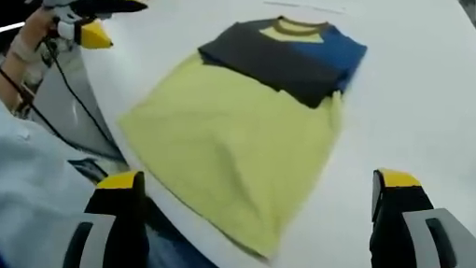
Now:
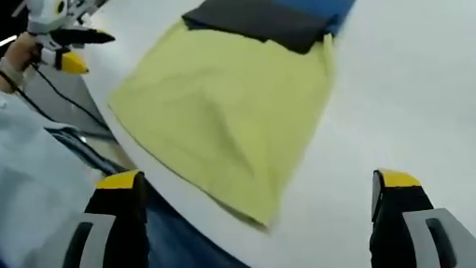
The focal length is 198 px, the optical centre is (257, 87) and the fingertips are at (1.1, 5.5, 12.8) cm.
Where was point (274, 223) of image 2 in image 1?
[276, 256]
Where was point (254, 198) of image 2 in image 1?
[258, 234]
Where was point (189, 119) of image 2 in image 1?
[200, 157]
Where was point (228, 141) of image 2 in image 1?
[236, 182]
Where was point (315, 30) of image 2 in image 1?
[326, 85]
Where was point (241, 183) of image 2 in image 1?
[246, 220]
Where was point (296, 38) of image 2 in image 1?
[307, 92]
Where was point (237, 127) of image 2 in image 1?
[246, 171]
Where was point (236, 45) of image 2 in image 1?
[250, 90]
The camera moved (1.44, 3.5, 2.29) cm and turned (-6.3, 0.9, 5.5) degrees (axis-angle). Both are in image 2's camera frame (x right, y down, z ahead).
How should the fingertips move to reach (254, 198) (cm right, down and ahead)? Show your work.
Same point in image 1: (258, 234)
Lens distortion: too large to triangulate
Depth: about 15.3 cm
Right of the camera: about -0.3 cm
Down from the camera: about 9.6 cm
From the fingertips = (right, down, depth) - fingertips = (-0.3, 9.6, 15.3) - (1.1, 5.5, 12.8) = (-1.4, 4.1, 2.5) cm
Between the fingers? no
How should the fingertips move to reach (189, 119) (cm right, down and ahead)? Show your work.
Same point in image 1: (200, 157)
Lens distortion: too large to triangulate
Depth: about 23.2 cm
Right of the camera: about -8.5 cm
Down from the camera: about 3.9 cm
From the fingertips = (right, down, depth) - fingertips = (-8.5, 3.9, 23.2) - (1.1, 5.5, 12.8) = (-9.6, -1.6, 10.4) cm
Between the fingers? no
